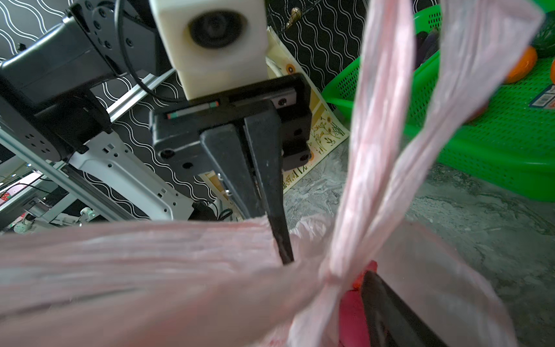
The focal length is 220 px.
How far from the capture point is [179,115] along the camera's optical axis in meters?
0.126

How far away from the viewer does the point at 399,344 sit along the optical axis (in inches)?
2.75

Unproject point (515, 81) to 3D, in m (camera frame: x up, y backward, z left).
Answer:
(0.146, -0.355, -0.401)

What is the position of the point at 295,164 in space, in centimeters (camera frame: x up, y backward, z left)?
(0.7, -17.6, -1.4)

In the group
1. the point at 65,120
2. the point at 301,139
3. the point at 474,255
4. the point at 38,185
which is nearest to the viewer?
the point at 301,139

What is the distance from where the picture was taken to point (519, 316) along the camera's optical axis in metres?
0.208

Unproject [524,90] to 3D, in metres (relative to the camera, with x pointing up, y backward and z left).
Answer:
(0.126, -0.342, -0.399)

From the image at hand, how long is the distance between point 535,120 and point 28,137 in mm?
715

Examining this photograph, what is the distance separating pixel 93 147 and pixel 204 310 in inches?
15.18

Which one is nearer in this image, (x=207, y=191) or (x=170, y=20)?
(x=170, y=20)

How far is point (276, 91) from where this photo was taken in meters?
0.138

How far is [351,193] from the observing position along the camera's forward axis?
88mm

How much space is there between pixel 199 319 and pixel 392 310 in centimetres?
6.1

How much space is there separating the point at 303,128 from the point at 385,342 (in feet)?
0.393

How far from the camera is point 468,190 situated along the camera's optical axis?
305mm

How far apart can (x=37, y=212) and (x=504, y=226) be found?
44.68 inches

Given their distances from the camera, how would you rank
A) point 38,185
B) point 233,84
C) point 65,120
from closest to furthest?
point 233,84, point 65,120, point 38,185

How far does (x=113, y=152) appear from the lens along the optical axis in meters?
0.358

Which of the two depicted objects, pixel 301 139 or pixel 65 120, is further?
pixel 65 120

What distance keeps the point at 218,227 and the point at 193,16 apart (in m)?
0.077

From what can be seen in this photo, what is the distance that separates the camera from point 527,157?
0.198 meters

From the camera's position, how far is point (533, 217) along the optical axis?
9.68 inches

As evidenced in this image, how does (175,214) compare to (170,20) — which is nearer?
(170,20)
